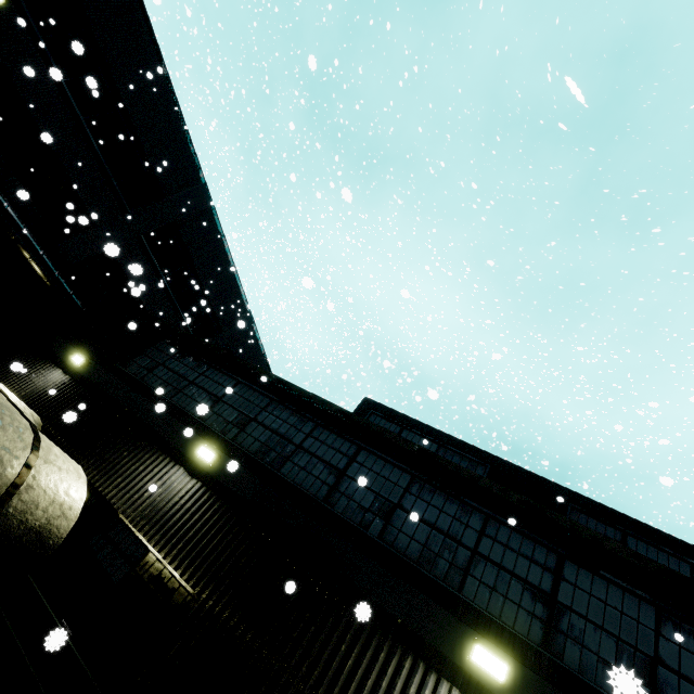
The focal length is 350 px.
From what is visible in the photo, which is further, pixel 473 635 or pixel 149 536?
pixel 149 536

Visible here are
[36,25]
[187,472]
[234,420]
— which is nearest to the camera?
[187,472]

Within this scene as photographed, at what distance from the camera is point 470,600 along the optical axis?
17.5 ft

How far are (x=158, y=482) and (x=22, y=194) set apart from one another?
6162mm

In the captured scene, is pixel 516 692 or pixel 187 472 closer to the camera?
pixel 516 692

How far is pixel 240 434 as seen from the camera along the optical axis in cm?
805

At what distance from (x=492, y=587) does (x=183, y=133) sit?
20.0 m

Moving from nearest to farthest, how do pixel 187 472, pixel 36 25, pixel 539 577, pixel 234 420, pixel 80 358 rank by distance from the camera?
1. pixel 539 577
2. pixel 187 472
3. pixel 234 420
4. pixel 80 358
5. pixel 36 25

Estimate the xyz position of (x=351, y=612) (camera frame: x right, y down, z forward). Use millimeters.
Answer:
(74, 4005, 5242)

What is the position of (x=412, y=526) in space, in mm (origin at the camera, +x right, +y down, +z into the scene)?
(1171, 3204, 6195)

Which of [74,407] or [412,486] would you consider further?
[74,407]

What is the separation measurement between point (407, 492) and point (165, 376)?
7.26 m

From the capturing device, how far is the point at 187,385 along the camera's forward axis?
9.42 meters

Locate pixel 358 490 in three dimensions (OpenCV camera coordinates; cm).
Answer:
(22, 281, 678)

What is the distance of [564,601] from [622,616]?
0.75m

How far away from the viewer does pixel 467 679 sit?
15.0 ft

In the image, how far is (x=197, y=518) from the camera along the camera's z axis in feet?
21.4

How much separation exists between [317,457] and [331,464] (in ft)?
1.20

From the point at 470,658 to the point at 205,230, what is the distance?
1971 centimetres

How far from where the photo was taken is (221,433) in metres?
8.12

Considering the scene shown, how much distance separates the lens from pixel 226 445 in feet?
25.2

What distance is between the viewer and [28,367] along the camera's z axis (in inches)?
412

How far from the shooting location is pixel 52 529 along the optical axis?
4676 millimetres
